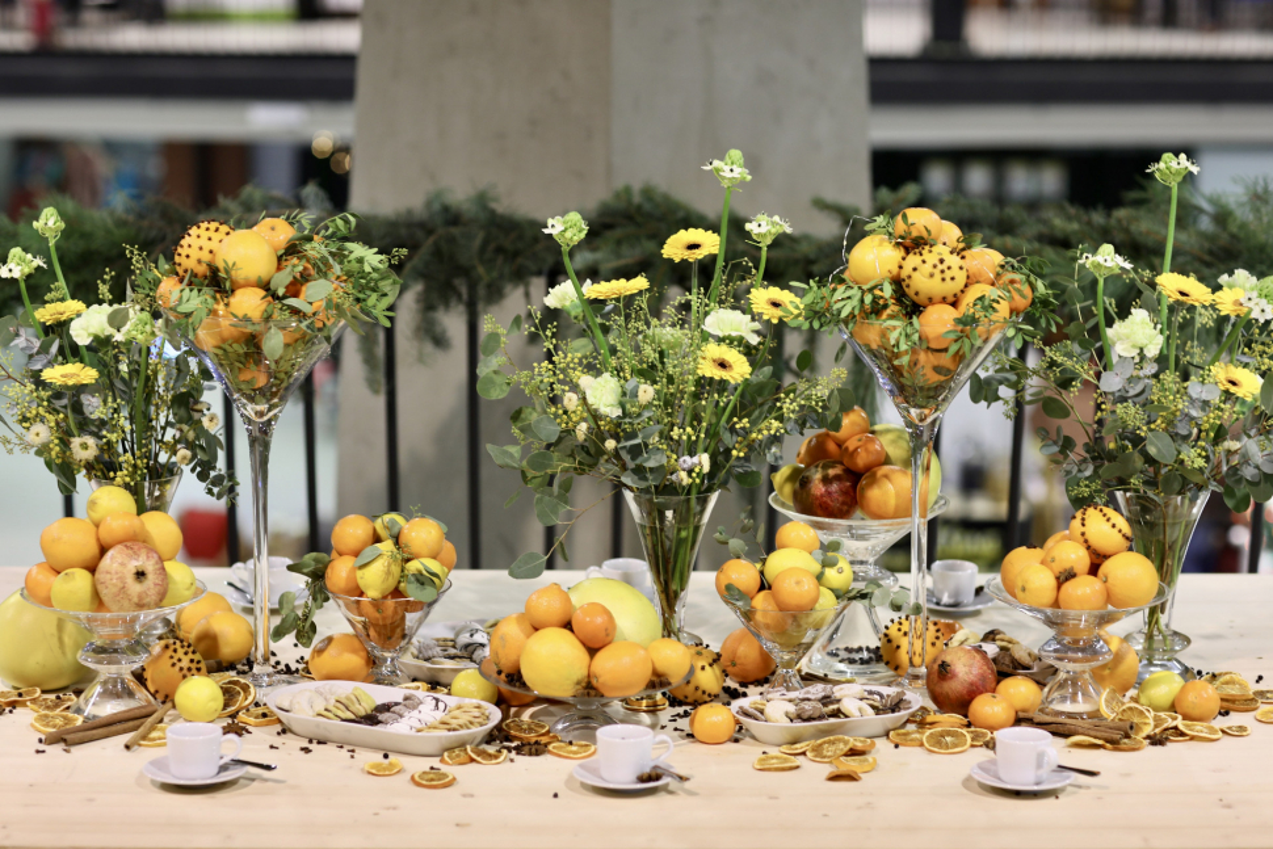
The tall glass vase at <1168, 558> sits 2.70 meters from the camera.
Taking depth into account, the flower arrangement at <655, 375> and the tall glass vase at <1168, 558> are 0.78 meters apart.
The estimated depth of the clear glass bowl at <1074, 650> from the camera is 2.57 meters.
The camera is separated from the white serving plate at <381, 734> by 2.48 meters.
The distance from pixel <129, 705> to the white serving plate at <381, 734> is 0.37 meters.
The distance from the camera to the cinnamon stick at <103, 722> comes out to 2.51 meters.
Relative to the camera, pixel <250, 711> sits at a depth of 2.59 meters.
